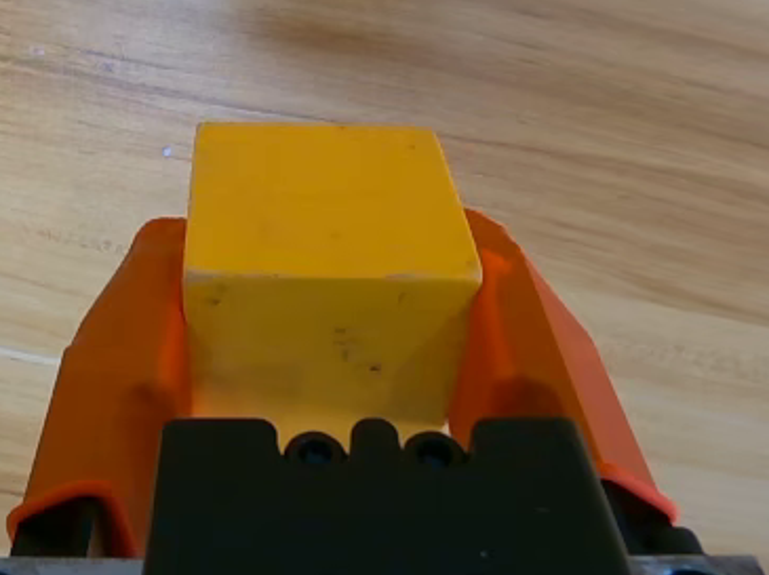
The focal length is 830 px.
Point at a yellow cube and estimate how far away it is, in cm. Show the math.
Position in the image: (327, 264)
Edge pixels: (184, 284), (481, 284)
Size in pixels = 481 - 184 = 297 px
Actual size ~ 4.0 cm
Depth = focal length * actual size / size in pixels = 830 * 4.0 / 297 = 11.2 cm
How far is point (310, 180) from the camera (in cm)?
12.7
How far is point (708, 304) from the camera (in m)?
0.25
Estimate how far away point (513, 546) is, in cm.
6.8
